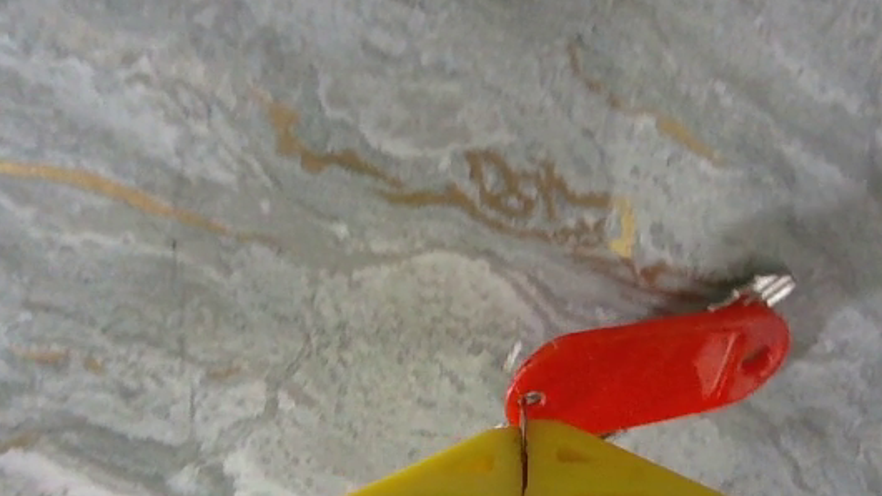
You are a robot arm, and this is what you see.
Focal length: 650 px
[INFO] the red key near (648, 368) from gripper fingertips (millimetres): 25
